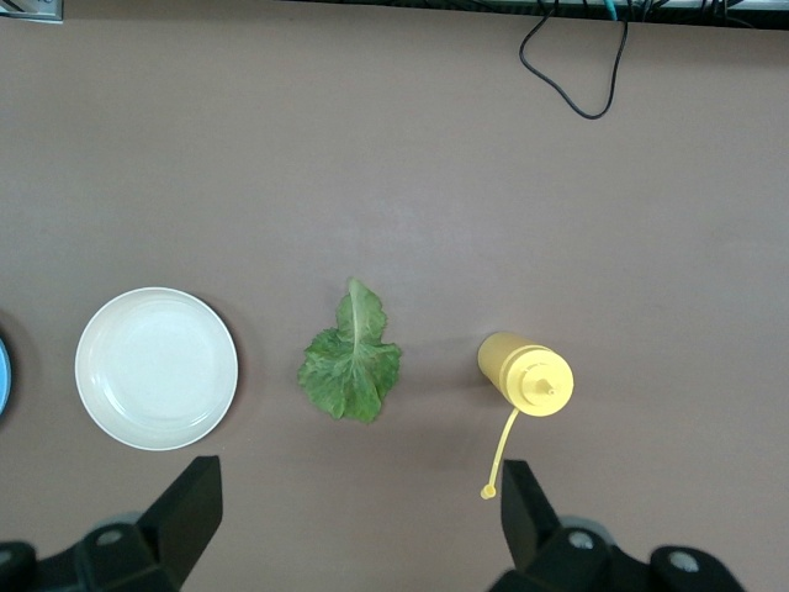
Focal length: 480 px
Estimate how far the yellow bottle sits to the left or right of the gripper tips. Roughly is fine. right: 5 in
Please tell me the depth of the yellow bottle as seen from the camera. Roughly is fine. 17 in
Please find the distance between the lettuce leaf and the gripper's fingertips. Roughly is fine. 16 in
